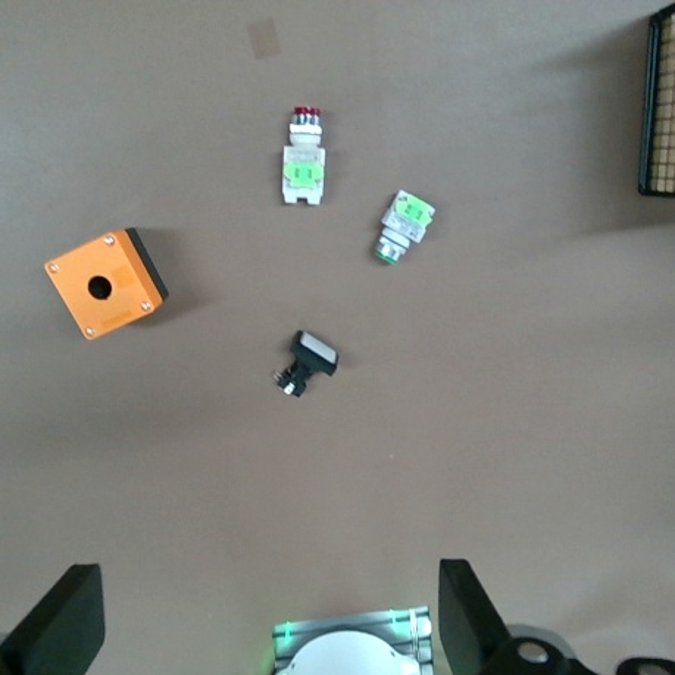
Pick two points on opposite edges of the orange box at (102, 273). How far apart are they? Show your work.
Actual size ~ 7.5 cm
Endpoints: (87, 243), (127, 322)
Size in the image = sqrt((127 - 87)**2 + (322 - 243)**2) = 89 px
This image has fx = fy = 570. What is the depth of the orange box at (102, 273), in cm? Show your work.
Depth = focal length * actual size / size in the image = 570 * 7.5 / 89 = 48.0 cm
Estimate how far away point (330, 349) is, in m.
0.58
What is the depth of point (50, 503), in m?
0.64
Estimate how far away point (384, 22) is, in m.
0.50
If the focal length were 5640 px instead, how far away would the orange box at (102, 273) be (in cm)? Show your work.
Depth = focal length * actual size / size in the image = 5640 * 7.5 / 89 = 475.3 cm
